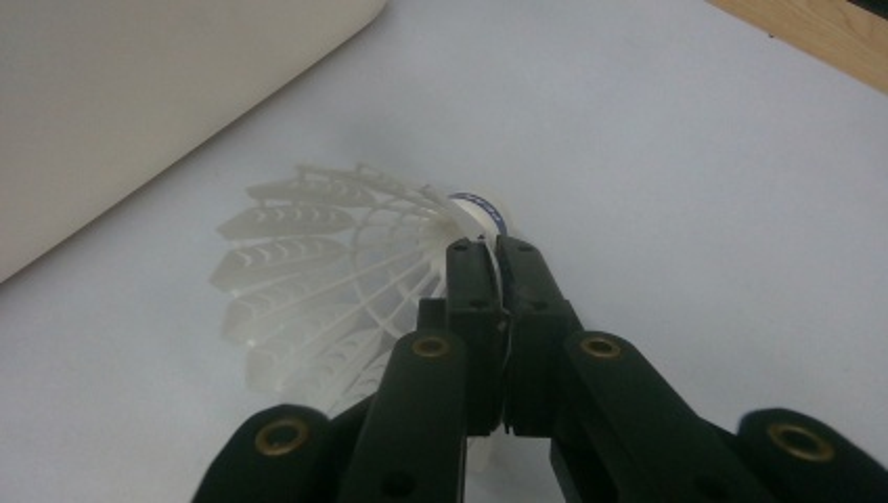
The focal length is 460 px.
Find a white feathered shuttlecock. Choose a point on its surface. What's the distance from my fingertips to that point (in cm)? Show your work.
Where the fingertips would meet: at (479, 277), depth ≈ 11.2 cm
White feathered shuttlecock: at (315, 283), depth ≈ 14.6 cm
Ahead = object depth - fingertip depth = 14.6 - 11.2 = 3.4 cm
Right of the fingertips ≈ -5.0 cm
Down from the fingertips ≈ 0.4 cm
Total distance = √(ahead² + right² + down²) = √(3.4² + (-5.0)² + 0.4²) = 6.1 cm
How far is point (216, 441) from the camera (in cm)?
12.8
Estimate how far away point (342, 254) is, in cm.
15.3
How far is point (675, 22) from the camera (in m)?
0.219
